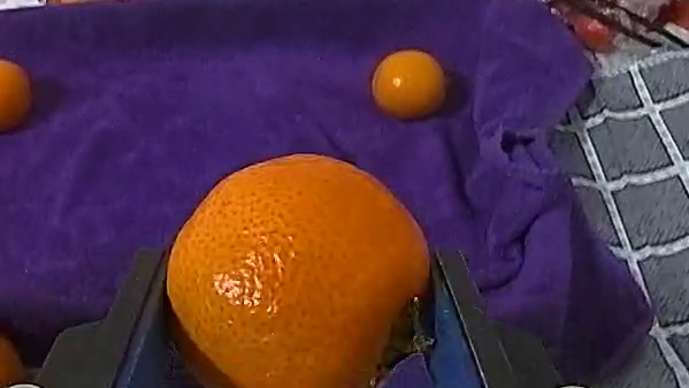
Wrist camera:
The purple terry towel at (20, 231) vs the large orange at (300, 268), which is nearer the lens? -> The large orange.
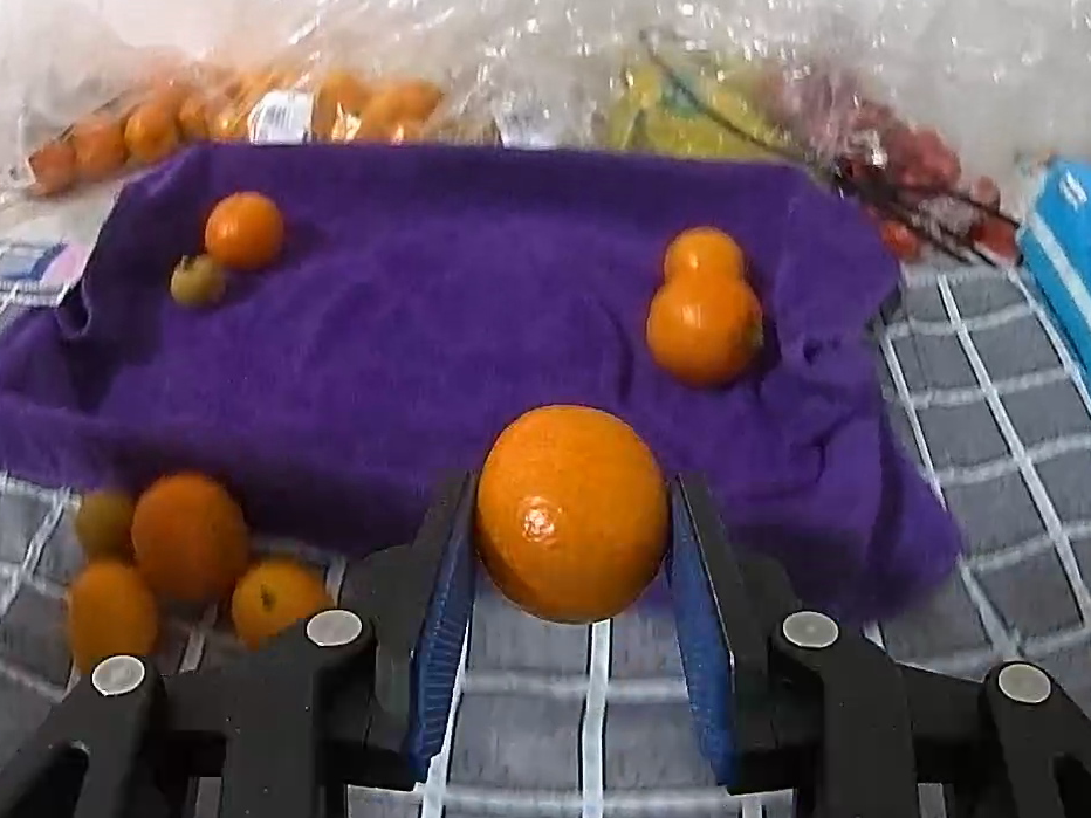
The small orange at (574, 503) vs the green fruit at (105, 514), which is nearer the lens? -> The small orange.
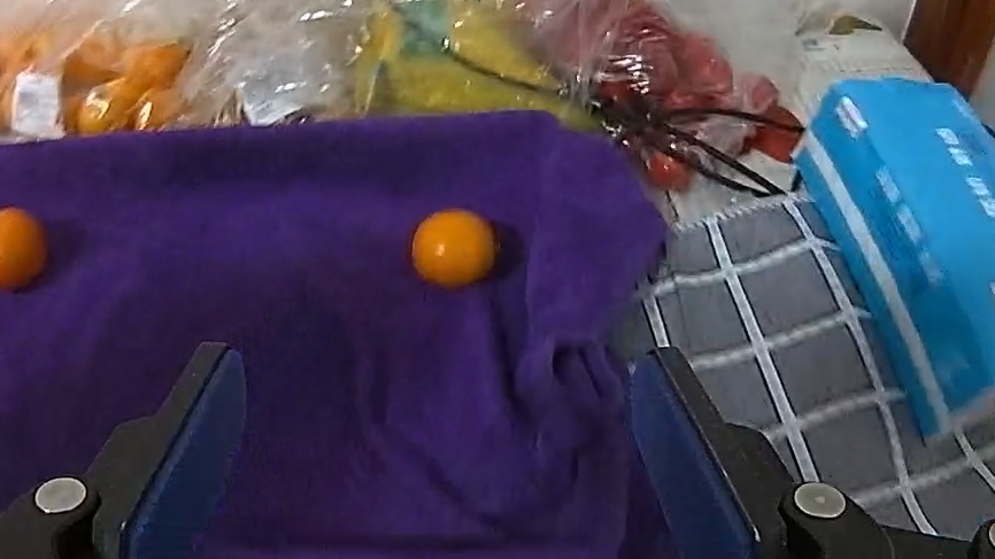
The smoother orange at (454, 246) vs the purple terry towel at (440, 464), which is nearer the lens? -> The purple terry towel.
